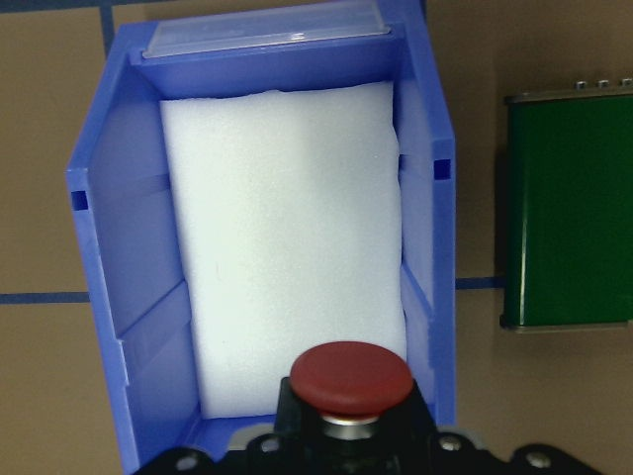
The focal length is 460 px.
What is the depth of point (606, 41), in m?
0.345
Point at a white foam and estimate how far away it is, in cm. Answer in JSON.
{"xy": [284, 177], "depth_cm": 34.2}
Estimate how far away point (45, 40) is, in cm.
36.1
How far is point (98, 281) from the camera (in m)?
0.255
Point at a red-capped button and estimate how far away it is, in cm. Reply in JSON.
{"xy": [354, 380], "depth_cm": 13.9}
